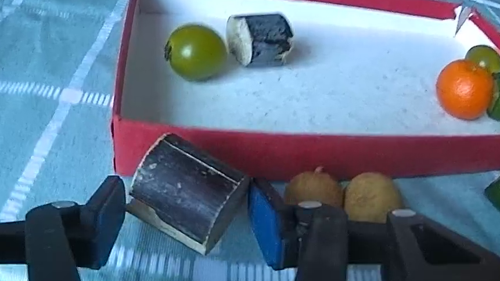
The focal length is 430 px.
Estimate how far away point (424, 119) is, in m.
0.25
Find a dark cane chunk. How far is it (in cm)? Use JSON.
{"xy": [187, 206], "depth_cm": 13.4}
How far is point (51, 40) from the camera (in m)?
0.30
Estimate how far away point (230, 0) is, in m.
0.34
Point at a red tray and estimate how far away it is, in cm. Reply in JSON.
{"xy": [317, 157], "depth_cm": 18.5}
